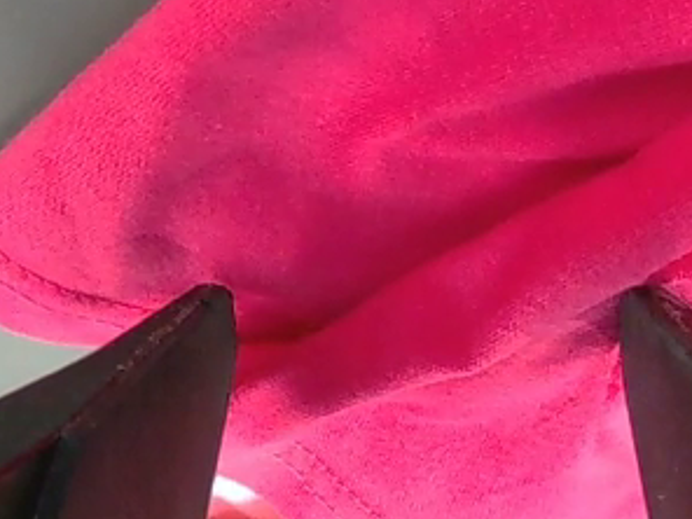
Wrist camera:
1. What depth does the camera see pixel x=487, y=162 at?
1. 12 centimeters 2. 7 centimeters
1. 12 centimeters
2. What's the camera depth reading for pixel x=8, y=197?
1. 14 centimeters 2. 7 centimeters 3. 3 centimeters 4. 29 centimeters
1. 14 centimeters
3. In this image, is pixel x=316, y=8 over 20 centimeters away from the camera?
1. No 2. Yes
1. No
